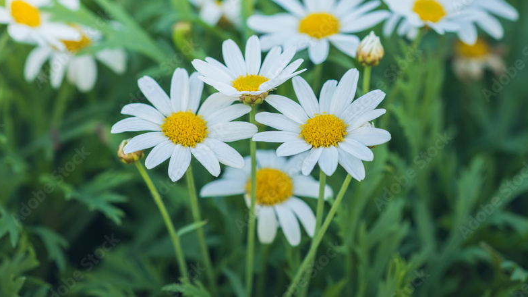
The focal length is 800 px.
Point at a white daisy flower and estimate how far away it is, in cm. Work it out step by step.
Pixel: (185, 125)
Edges: (121, 112), (253, 135)
Size in the image = √((253 - 121)² + (135 - 112)²) = 134 px
Real size ≈ 3.6 cm
Depth = focal length × real size / size in the image = 800 × 3.6 / 134 = 21.5 cm
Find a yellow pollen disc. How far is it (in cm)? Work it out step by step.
Pixel: (324, 130)
Edges: (301, 132), (346, 127)
Size in the image = √((346 - 301)² + (132 - 127)²) = 45 px
Real size ≈ 1.2 cm
Depth = focal length × real size / size in the image = 800 × 1.2 / 45 = 21.3 cm
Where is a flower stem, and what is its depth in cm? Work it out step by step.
Pixel: (166, 220)
Edges: (137, 160), (187, 281)
Size in the image = √((187 - 137)² + (281 - 160)²) = 131 px
Real size ≈ 3.6 cm
Depth = focal length × real size / size in the image = 800 × 3.6 / 131 = 22.0 cm
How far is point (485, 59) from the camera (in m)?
0.32
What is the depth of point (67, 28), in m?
0.28
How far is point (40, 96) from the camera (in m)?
0.30
